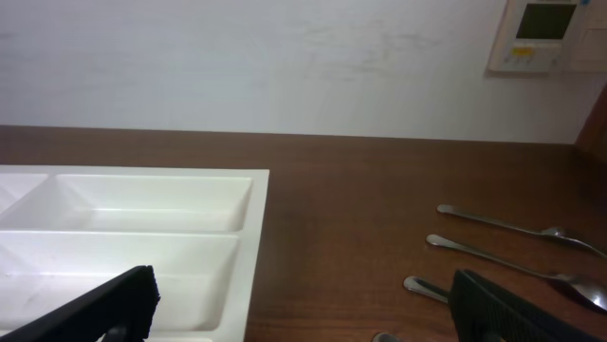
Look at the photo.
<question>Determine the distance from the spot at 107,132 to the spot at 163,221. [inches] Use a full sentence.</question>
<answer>Measured in 3D, the distance from the spot at 107,132 to the spot at 163,221 is 13.3 inches.</answer>
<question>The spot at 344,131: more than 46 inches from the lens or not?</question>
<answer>No</answer>
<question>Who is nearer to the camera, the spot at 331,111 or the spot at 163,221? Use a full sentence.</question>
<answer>Depth-wise, of the spot at 331,111 and the spot at 163,221, the nearer is the spot at 163,221.</answer>
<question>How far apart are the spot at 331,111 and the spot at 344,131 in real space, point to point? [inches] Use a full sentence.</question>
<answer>Measured point to point, the spot at 331,111 and the spot at 344,131 are 2.0 inches apart.</answer>
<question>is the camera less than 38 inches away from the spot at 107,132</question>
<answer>Yes</answer>
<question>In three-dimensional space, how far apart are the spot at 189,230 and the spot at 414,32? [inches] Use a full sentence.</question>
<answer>The direct distance between the spot at 189,230 and the spot at 414,32 works out to 18.9 inches.</answer>
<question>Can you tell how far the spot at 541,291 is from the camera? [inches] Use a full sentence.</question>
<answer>The image puts the spot at 541,291 at a depth of 11.8 inches.</answer>
